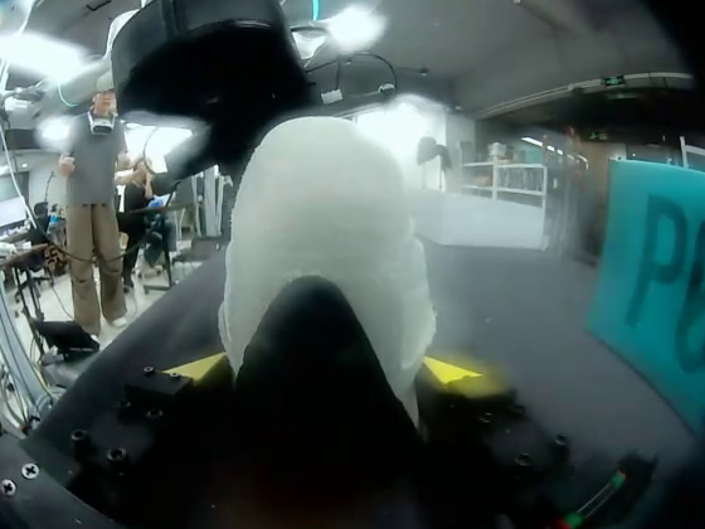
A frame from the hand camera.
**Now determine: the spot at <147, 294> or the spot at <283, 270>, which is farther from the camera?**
The spot at <147, 294>.

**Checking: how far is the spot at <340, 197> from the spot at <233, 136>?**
8.4 cm.

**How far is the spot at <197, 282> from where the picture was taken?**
25.4 cm.

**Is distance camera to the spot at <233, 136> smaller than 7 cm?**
No.

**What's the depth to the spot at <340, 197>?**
7.3 cm.

